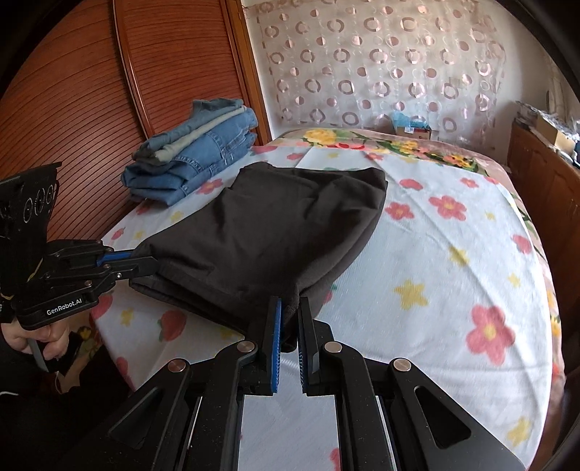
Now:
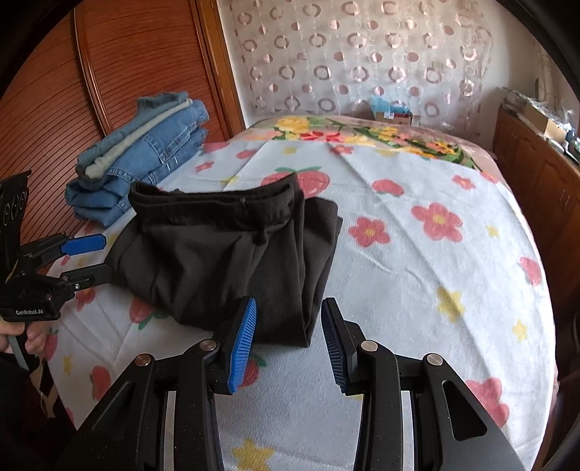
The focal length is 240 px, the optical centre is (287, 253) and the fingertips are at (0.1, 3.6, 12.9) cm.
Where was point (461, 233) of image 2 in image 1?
[465, 215]
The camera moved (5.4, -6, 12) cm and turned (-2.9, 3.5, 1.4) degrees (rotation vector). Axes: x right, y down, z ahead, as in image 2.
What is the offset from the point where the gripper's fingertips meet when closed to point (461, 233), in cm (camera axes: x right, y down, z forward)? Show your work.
Same point in image 1: (465, 215)
Lens distortion: too large to triangulate
Estimated depth ≈ 17.2 cm
Right of the camera ≈ 15.7 cm
Down from the camera ≈ -1.8 cm
Offset = (right, down, depth) - fingertips = (15.7, -1.8, 17.2) - (0.1, 3.6, 12.9) = (15.6, -5.4, 4.3) cm
If I closed now, would that point be between the fingertips? no
